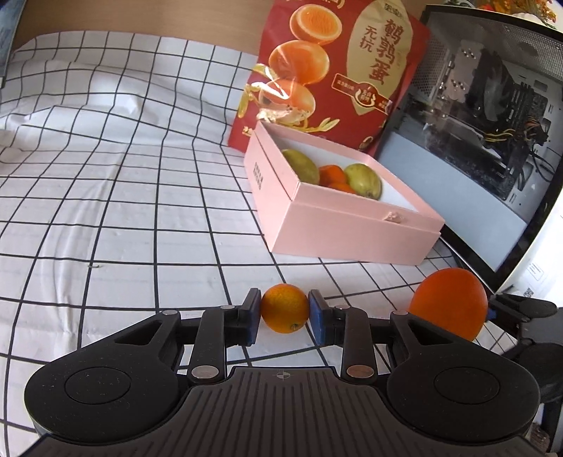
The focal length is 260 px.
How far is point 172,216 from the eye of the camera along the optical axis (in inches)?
8.66

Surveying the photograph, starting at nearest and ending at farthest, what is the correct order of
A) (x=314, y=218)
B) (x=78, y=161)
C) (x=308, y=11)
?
1. (x=314, y=218)
2. (x=78, y=161)
3. (x=308, y=11)

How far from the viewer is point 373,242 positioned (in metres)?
0.248

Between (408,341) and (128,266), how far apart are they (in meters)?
0.170

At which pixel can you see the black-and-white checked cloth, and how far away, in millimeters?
(123, 175), 244 millimeters

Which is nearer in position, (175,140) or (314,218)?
(314,218)

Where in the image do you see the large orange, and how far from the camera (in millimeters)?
[449,302], 159 millimeters

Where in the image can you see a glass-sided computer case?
[474, 140]

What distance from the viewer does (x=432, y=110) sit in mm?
416

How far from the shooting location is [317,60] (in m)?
0.328

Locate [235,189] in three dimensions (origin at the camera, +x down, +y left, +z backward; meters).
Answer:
(-0.049, 0.054, -0.300)

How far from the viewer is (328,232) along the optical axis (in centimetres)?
22.6

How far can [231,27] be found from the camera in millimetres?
338

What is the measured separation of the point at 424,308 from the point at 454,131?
37.9cm

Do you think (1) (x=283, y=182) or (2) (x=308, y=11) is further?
(2) (x=308, y=11)

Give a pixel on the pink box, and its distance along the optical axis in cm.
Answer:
(352, 231), 23.3 cm

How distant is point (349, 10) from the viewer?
29.1 cm

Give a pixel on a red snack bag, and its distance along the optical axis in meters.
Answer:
(337,70), 0.339 meters

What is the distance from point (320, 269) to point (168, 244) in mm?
130

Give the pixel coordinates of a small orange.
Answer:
(285, 308)

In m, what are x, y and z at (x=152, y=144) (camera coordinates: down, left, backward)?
(-0.125, 0.186, -0.330)

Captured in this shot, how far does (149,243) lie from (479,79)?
0.505 metres

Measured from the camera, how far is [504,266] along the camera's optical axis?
0.831 feet
